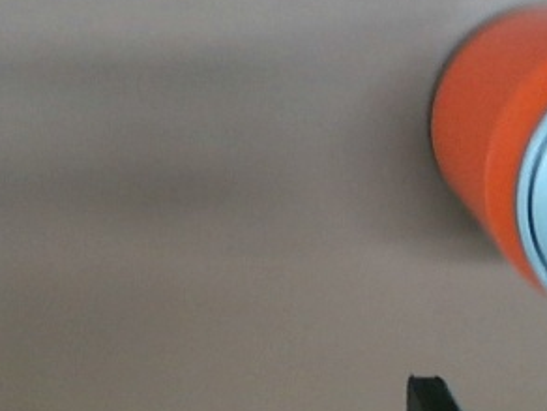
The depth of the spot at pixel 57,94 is 584 mm.
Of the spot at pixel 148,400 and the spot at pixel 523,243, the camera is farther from the spot at pixel 148,400.
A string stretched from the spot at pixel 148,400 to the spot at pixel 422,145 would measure 335 mm.
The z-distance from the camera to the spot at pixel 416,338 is 649 mm.
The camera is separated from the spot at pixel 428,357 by 655 mm.
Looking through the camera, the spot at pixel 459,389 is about 664 mm away.
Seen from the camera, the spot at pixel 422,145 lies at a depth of 593 mm.
